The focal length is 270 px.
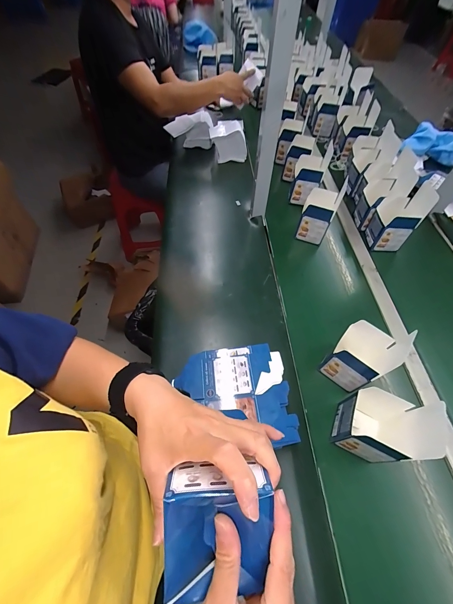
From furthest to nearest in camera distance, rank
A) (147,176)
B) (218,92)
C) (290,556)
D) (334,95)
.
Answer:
(147,176) > (334,95) > (218,92) > (290,556)

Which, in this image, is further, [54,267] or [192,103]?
[54,267]

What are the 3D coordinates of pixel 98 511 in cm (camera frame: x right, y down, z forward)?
(-9.5, 15.7, 19.9)

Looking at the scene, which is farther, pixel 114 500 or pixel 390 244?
pixel 390 244

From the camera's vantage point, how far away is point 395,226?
26.84 inches

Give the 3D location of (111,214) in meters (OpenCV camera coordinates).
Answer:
(-0.735, -0.558, 1.702)

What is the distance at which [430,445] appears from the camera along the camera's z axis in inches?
14.60

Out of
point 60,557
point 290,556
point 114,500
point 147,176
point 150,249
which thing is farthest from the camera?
point 150,249

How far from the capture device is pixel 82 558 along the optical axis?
0.18 metres

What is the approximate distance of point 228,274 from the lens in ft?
2.38

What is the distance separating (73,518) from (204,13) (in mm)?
2576

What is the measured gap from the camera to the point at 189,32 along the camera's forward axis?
128.6cm

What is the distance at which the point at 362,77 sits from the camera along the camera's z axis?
38.47 inches

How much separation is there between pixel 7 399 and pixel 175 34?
213.7 centimetres

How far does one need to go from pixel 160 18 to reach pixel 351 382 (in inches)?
71.54

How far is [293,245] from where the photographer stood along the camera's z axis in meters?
0.79

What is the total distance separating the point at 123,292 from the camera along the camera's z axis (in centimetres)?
137.5

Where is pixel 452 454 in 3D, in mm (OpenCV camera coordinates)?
(418, 283, 493)

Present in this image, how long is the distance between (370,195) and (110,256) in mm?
1470

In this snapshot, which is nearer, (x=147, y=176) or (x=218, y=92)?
(x=218, y=92)

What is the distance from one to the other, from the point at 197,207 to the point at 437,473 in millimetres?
852

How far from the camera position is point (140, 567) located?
0.846ft

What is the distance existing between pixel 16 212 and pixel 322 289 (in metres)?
1.73
